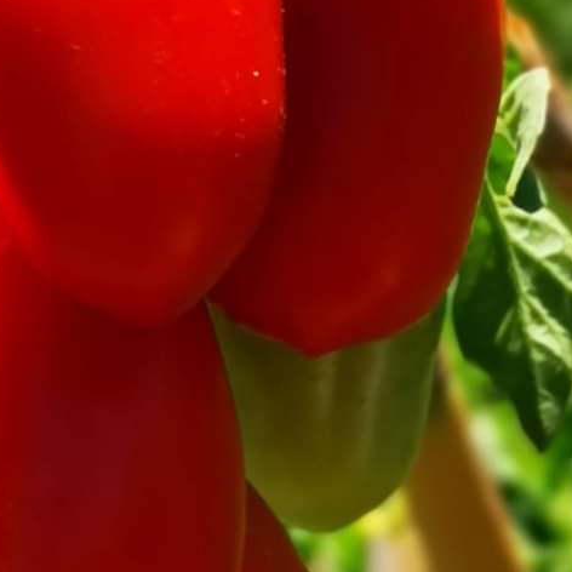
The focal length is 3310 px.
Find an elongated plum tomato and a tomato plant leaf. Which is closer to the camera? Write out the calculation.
Elongated plum tomato: at (116, 18), depth: about 32.2 cm
Tomato plant leaf: at (524, 272), depth: about 38.5 cm
Comparison: 32.2 < 38.5
Closer: elongated plum tomato
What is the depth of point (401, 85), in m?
0.341
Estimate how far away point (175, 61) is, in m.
0.322
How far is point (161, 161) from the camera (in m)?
0.322
